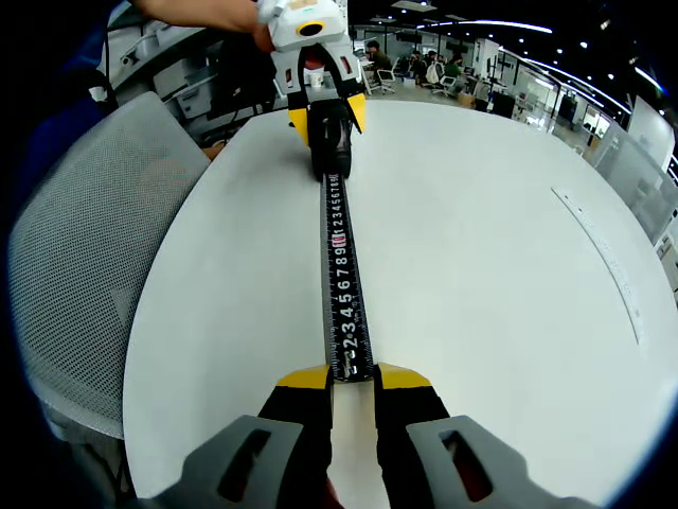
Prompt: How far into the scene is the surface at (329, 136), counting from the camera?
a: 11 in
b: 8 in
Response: b

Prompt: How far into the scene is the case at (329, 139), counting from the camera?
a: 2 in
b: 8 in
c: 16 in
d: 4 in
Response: b

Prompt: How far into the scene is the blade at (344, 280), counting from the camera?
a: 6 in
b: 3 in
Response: a

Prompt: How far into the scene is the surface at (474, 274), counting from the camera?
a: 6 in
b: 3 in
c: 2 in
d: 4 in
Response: a

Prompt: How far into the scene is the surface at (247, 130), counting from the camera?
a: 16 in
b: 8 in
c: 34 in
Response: a

